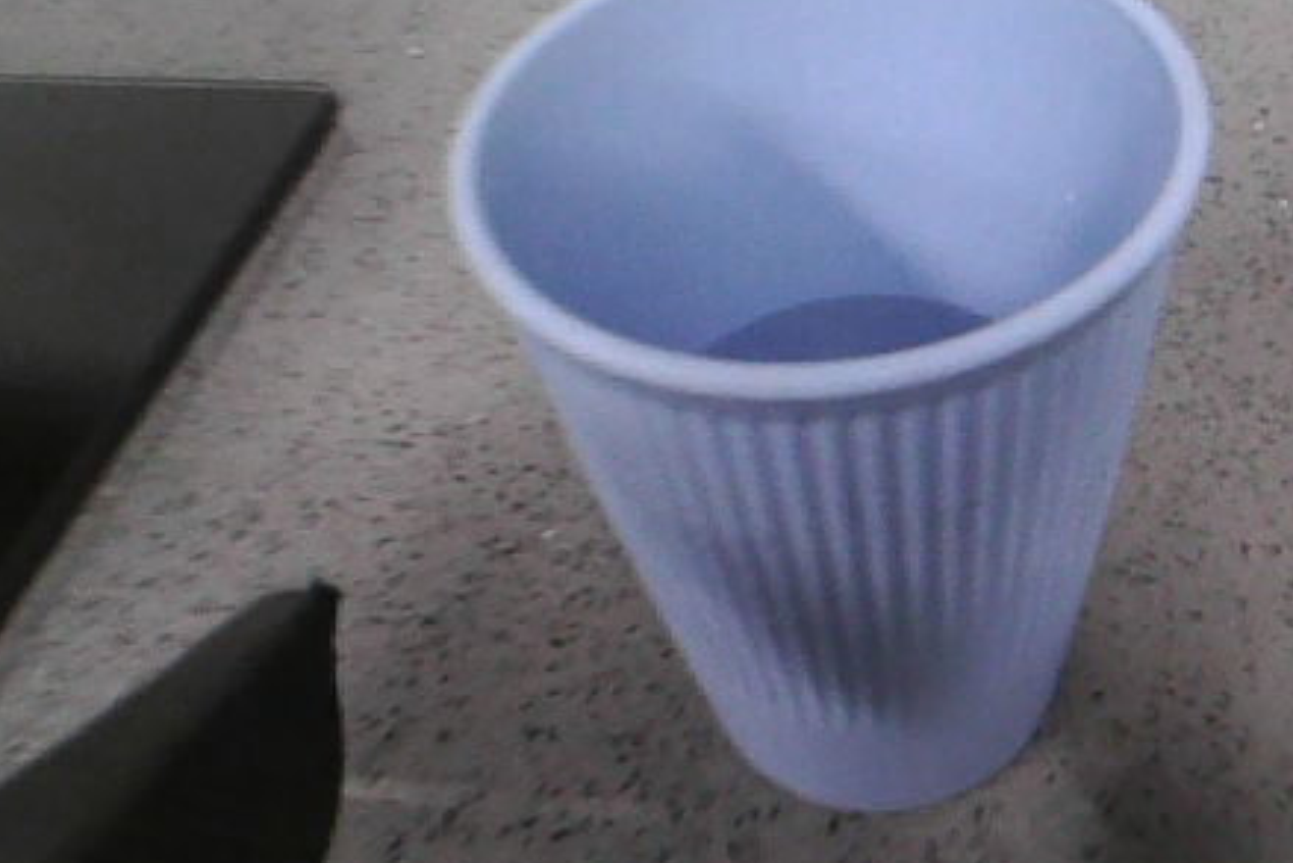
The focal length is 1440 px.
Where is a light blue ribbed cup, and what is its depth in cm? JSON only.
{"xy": [808, 148], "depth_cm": 19.8}
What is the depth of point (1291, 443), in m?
0.26
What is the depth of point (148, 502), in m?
0.27
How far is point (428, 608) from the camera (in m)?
0.25
